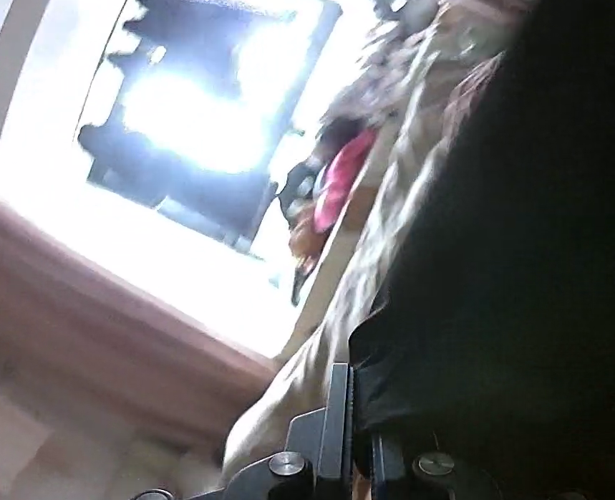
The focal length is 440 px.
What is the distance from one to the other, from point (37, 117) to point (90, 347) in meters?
1.148

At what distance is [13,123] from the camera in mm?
1733

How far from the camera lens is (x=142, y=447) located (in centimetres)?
171.3

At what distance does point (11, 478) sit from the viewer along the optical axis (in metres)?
1.275

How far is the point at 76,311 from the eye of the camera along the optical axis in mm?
1699

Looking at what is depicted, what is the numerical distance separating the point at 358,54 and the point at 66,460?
1.969 meters

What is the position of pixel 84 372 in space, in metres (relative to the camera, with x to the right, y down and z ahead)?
(-0.995, 0.520, 1.765)

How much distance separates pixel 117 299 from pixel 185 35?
1232 millimetres

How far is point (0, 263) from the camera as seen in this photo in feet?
5.616

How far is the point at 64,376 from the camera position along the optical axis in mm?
1793

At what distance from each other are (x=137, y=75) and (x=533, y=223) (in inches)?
90.93

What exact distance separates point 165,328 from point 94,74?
1.452 m

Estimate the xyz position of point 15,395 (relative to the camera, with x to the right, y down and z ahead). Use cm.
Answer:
(-118.1, 55.2, 145.5)

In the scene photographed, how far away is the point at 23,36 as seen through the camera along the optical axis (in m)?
1.553

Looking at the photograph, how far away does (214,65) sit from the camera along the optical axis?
193.2 centimetres

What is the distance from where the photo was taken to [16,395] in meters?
1.455

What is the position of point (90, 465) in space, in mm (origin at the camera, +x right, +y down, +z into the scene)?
(-893, 839, 1510)
